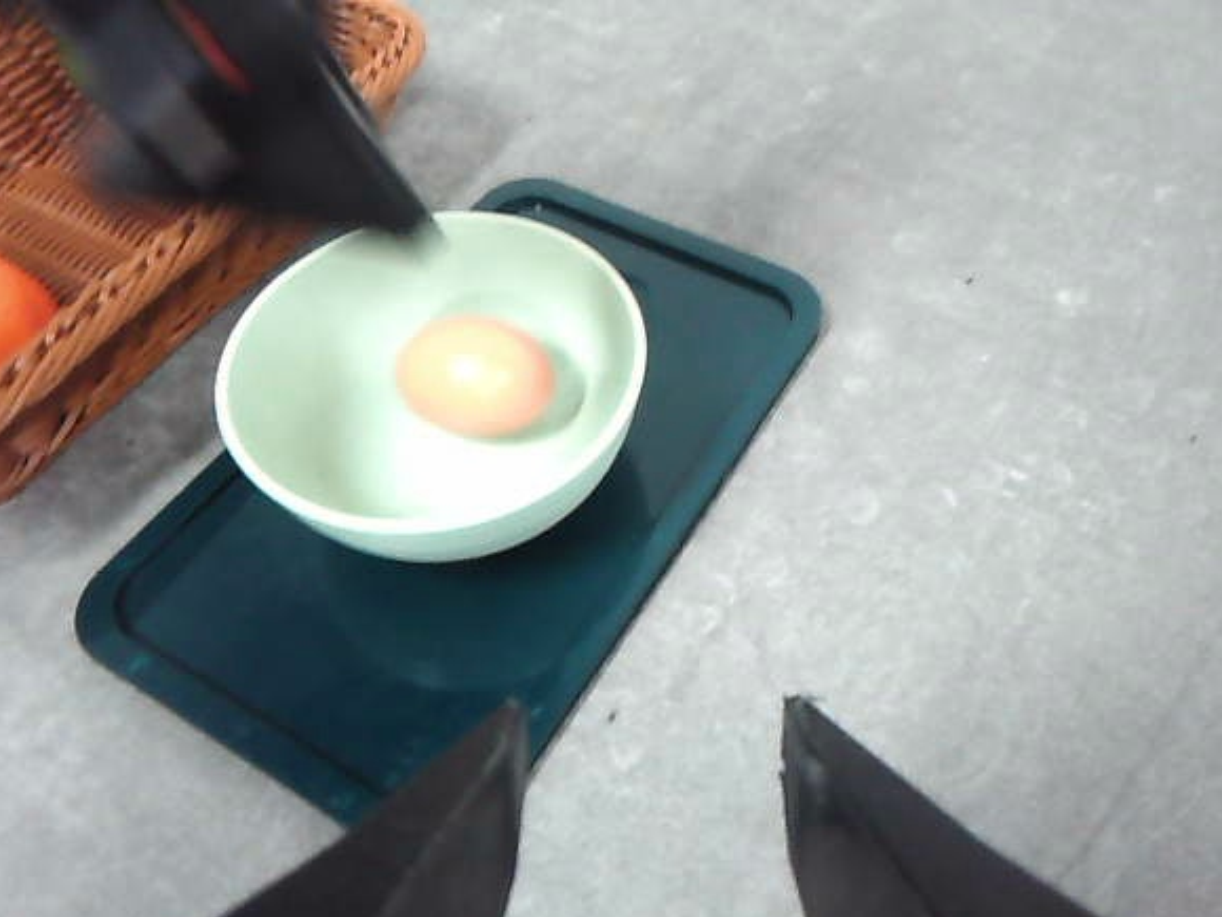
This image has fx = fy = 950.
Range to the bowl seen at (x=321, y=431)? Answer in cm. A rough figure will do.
Its depth is about 33 centimetres.
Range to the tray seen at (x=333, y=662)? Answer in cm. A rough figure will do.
Its depth is about 31 centimetres.
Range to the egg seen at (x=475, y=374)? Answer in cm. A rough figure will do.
Its depth is about 32 centimetres.
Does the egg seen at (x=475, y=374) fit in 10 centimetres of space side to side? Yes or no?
yes
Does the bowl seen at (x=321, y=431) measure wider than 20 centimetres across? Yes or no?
no
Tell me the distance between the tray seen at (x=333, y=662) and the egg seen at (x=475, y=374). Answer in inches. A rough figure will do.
About 4 inches apart.
